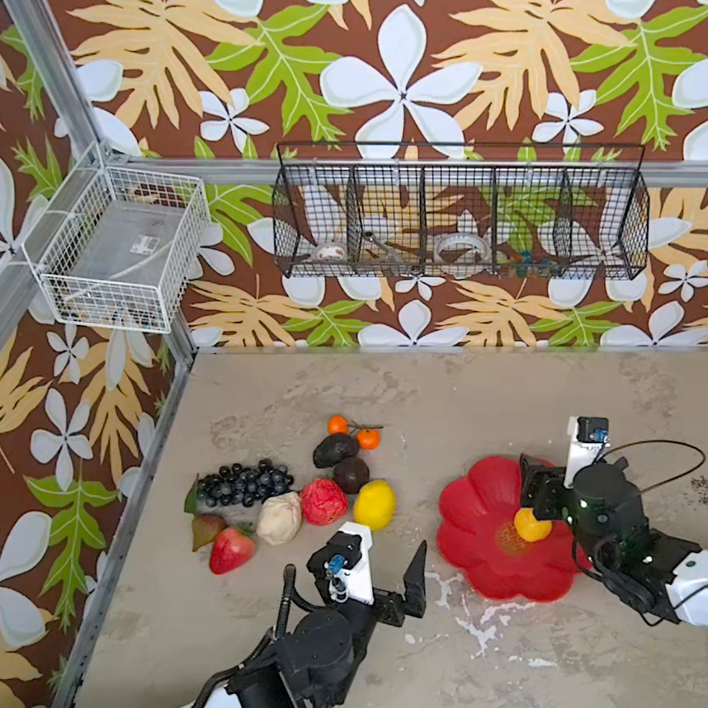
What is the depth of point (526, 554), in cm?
95.1
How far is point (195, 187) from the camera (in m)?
0.91
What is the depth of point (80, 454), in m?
0.91
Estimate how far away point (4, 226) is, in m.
0.75
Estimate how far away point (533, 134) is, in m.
0.91
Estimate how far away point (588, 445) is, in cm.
72.9
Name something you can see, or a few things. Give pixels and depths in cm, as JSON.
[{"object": "black wire basket", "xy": [582, 207], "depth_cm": 98.1}, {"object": "red green fig", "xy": [206, 526], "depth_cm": 93.5}, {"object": "orange tangerine pair", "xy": [369, 436], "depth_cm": 105.8}, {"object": "black grape bunch", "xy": [233, 484], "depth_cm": 97.4}, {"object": "aluminium rear crossbar", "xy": [158, 169], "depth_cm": 92.8}, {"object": "dark avocado", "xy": [328, 450], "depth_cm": 102.1}]
